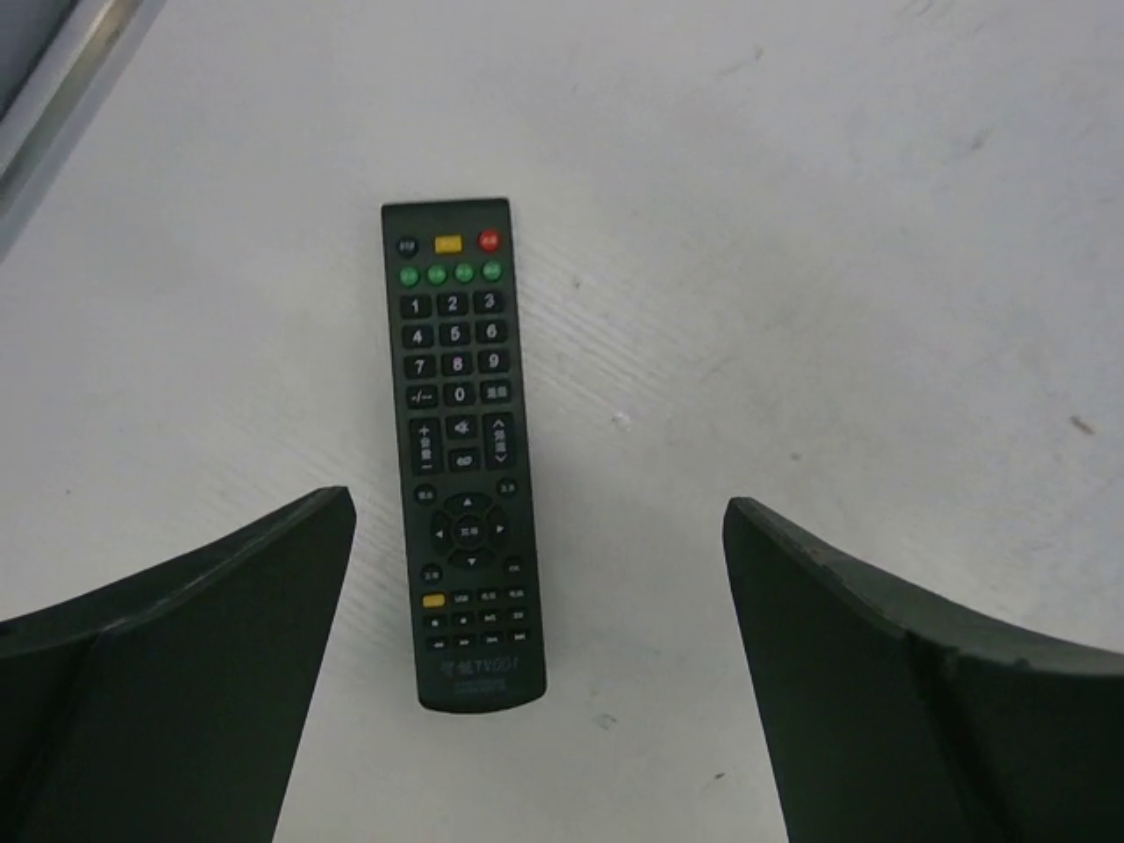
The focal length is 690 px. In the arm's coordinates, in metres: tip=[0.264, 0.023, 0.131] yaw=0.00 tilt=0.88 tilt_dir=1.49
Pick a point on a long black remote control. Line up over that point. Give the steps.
Long black remote control: pixel (450, 255)
Going straight down, the gripper lands at: (521, 473)
Gap right in the image ≈ -0.026 m
Gap up in the image ≈ 0.077 m
Image right, in the arm's axes = (cos(yaw), sin(yaw)) = (cos(0.00), sin(0.00)) = (1.000, 0.000)
Image up, in the arm's axes = (-sin(yaw), cos(yaw)) = (0.000, 1.000)
Move = gap right × image right + gap up × image up = -0.026 × (1.000, 0.000) + 0.077 × (0.000, 1.000) = (-0.026, 0.077) m
Target = tip + move = (0.264, 0.023) + (-0.026, 0.077) = (0.238, 0.100) m
Distance to move = √((-0.026)² + 0.077²) = 0.081 m
Already lined up (within 0.02 m)? 0.081 ≥ 0.02, so no
